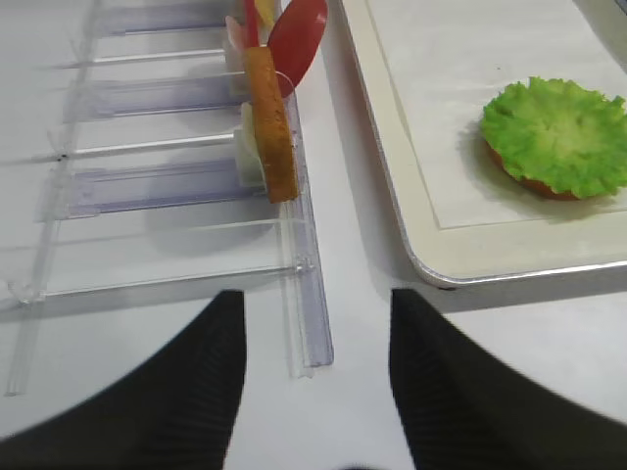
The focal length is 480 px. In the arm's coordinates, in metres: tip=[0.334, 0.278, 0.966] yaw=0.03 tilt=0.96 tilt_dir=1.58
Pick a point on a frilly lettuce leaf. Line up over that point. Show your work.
Frilly lettuce leaf: pixel (558, 134)
Spot straight below the gripper: (308, 436)
Gap right in the picture ≈ 0.184 m
Gap up in the picture ≈ 0.198 m
Picture right, in the arm's axes = (cos(yaw), sin(yaw)) = (cos(0.03), sin(0.03)) = (1.000, 0.030)
Picture up, in the arm's axes = (-sin(yaw), cos(yaw)) = (-0.030, 1.000)
Move = gap right × picture right + gap up × picture up = 0.184 × (1.000, 0.030) + 0.198 × (-0.030, 1.000) = (0.178, 0.204) m
Goal = tip + move = (0.334, 0.278) + (0.178, 0.204) = (0.512, 0.482) m
Distance to move = √(0.178² + 0.204²) = 0.271 m
Already lined up (within 0.02 m)? 0.271 ≥ 0.02, so no
